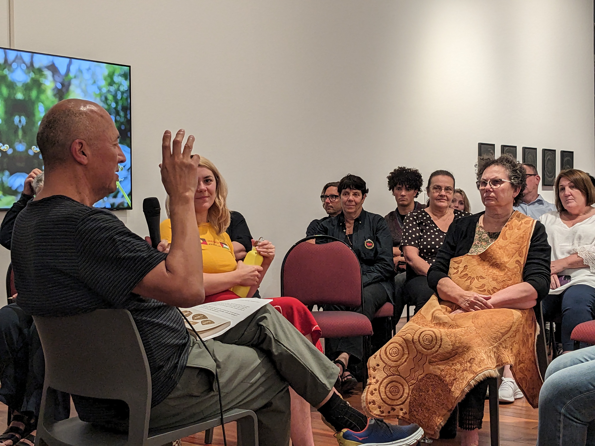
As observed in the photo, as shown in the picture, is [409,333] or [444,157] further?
[444,157]

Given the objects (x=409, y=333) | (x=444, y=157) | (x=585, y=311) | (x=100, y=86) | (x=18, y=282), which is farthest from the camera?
(x=444, y=157)

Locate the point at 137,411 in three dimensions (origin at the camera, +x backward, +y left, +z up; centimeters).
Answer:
(-137, 38, -45)

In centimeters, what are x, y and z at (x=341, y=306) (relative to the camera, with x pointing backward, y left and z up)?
(-393, -30, -57)

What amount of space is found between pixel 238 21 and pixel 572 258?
325cm

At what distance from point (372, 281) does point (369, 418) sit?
1724 mm

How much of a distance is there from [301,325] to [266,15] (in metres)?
3.61

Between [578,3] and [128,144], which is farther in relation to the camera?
[578,3]

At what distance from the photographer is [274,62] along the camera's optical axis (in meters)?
5.22

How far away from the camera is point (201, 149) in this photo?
4.66m

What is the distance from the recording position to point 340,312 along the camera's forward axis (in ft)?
11.8

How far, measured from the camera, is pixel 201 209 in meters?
2.87

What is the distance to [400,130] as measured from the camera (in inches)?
253

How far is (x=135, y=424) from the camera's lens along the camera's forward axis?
1.37 m

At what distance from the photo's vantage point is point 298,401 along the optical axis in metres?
2.16

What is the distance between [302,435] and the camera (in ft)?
7.13

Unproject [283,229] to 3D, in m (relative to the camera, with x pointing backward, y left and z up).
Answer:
(-5.34, 0.13, -0.06)

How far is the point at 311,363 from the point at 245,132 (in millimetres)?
3471

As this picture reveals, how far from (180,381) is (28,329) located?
147cm

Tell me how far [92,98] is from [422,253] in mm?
2566

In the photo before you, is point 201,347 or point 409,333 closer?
point 201,347

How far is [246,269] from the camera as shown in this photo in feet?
8.41

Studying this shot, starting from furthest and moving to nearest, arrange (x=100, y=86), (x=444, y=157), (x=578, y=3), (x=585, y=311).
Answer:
(x=578, y=3) → (x=444, y=157) → (x=100, y=86) → (x=585, y=311)
